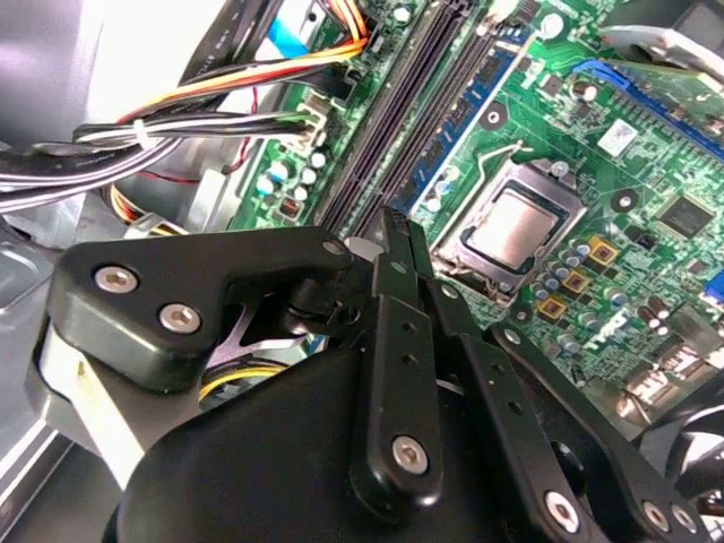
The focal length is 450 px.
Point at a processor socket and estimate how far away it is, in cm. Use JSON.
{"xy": [514, 221], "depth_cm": 20.8}
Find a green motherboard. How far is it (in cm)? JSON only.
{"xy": [614, 300], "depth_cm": 22.8}
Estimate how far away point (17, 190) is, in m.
0.143
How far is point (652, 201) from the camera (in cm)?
20.5
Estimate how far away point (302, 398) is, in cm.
7.5
